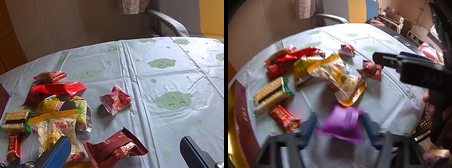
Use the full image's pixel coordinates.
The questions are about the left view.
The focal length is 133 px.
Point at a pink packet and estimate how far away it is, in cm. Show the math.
Location: (115, 101)
Edge pixels: (105, 108), (125, 92)
Apparent span = √((125 − 105)² + (108 − 92)²) = 26 px
Physical span ≈ 4.2 cm
Depth = focal length × physical span / apparent span = 133 × 4.2 / 26 = 21.5 cm
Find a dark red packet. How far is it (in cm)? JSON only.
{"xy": [115, 151], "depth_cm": 13.8}
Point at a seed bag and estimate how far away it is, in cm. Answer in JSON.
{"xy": [56, 131], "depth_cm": 15.6}
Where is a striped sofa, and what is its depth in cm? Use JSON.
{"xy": [203, 4], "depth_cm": 76.5}
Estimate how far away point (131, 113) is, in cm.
21.2
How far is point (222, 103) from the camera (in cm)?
19.9
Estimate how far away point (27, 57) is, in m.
1.243
